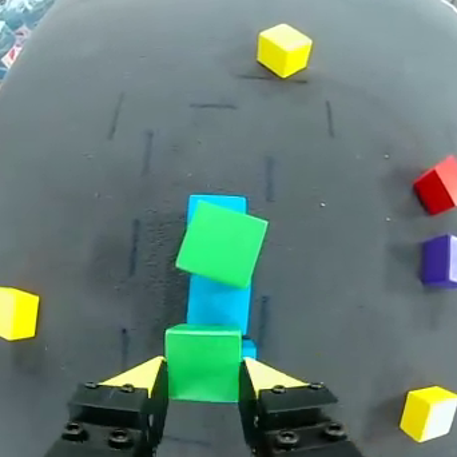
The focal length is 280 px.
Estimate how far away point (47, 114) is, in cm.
20.2
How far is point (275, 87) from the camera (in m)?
0.18
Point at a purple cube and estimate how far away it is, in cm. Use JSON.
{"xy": [440, 261], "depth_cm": 13.5}
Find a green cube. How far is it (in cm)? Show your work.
Pixel: (221, 247)
Opposite edges: (186, 233), (258, 256)
Apparent size = √((258 - 186)² + (256 - 233)²) = 76 px
Physical size ≈ 3.0 cm
Distance from the camera = focal length · physical size / apparent size = 280 · 3.0 / 76 = 11.1 cm
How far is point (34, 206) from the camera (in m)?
0.19
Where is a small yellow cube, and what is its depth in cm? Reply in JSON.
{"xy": [10, 316], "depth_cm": 14.7}
